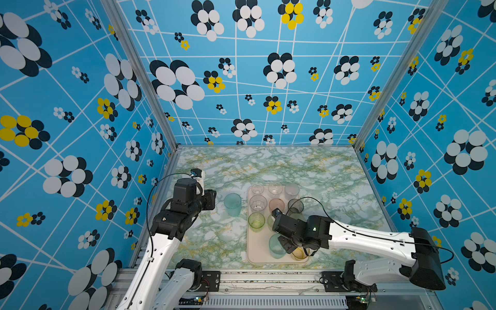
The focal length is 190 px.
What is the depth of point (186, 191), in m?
0.527
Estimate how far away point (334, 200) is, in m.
0.984
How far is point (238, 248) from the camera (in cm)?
84.1
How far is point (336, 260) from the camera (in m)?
0.804
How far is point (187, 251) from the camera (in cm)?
83.2
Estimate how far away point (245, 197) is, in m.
0.990
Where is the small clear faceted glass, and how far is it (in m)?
(274, 189), 0.881 m
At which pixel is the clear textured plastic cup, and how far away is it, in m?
(289, 189), 0.937 m
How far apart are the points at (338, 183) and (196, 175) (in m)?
0.782
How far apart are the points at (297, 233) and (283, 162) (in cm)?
63.0
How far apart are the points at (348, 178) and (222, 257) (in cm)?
78.0
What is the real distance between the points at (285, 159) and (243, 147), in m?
0.287
